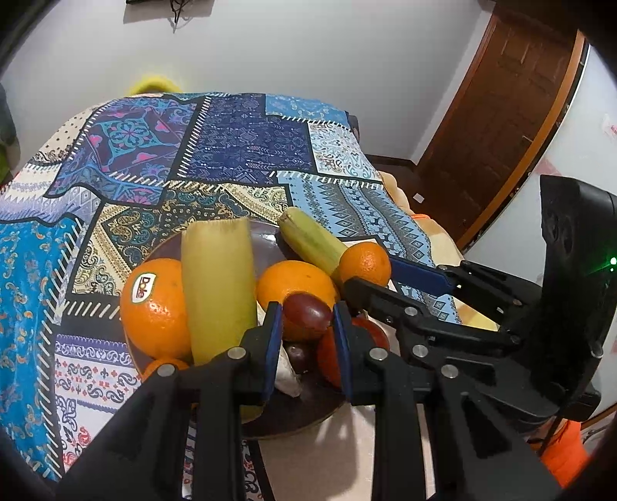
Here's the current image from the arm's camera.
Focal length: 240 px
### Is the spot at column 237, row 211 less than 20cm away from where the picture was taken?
Nope.

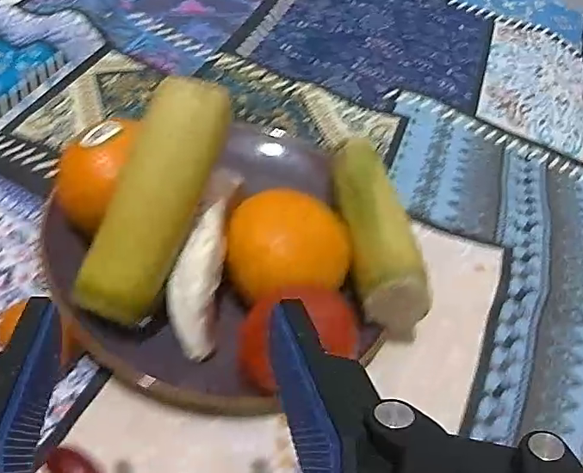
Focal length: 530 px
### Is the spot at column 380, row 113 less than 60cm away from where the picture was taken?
Yep.

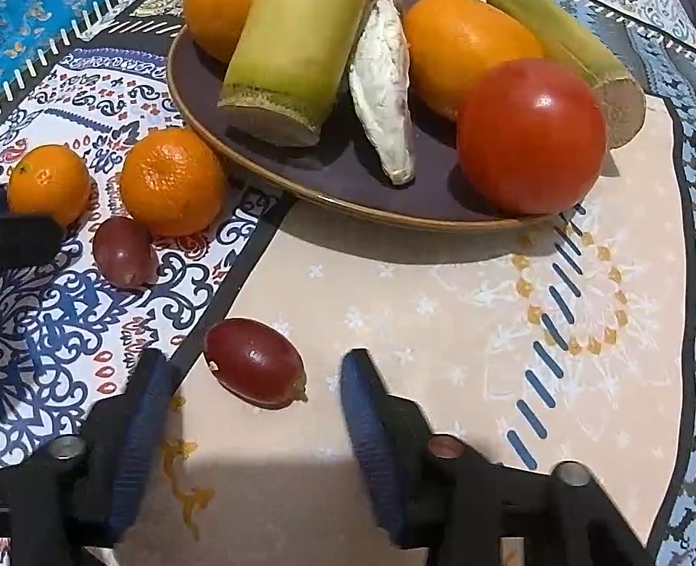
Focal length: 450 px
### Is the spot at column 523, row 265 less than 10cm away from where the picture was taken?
Nope.

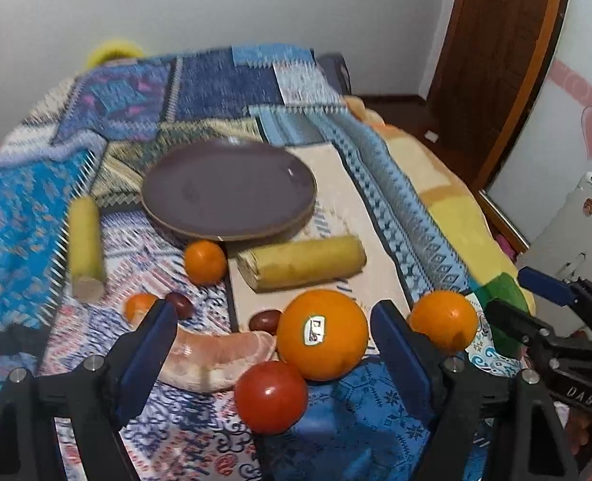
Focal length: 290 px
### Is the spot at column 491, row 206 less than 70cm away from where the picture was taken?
Nope.

